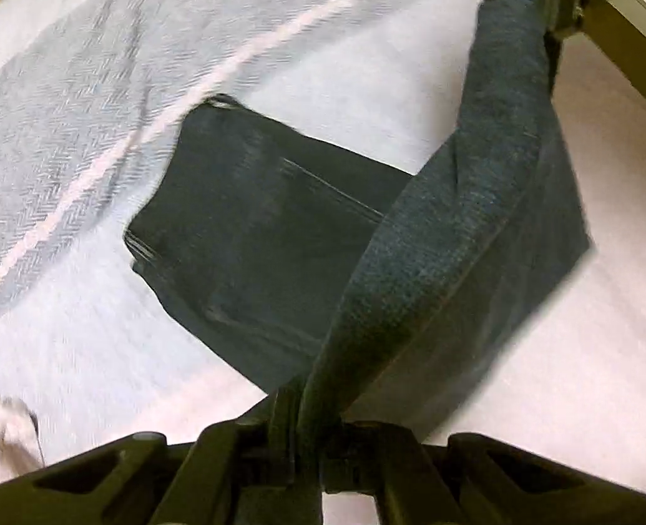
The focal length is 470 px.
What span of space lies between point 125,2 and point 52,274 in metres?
0.398

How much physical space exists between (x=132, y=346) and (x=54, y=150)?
0.917ft

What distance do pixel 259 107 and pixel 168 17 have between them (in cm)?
21.4

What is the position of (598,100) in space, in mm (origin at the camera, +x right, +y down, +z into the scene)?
(303, -188, 430)

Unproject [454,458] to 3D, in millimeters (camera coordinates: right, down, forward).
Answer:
(28, 41, 89)

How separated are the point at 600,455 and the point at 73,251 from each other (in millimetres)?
594

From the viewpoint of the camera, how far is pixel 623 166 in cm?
40.9

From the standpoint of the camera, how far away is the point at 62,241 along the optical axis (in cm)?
48.0

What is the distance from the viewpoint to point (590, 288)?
394 mm

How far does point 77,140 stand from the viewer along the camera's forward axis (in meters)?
0.504

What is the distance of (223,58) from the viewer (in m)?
0.501

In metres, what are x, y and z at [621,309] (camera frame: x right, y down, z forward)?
(0.291, 0.039, 0.384)

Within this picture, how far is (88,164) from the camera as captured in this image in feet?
1.618

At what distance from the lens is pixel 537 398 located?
0.381 meters

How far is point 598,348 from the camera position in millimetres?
381

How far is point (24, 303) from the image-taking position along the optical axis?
1.572 feet

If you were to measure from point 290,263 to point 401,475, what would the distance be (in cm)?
35.5
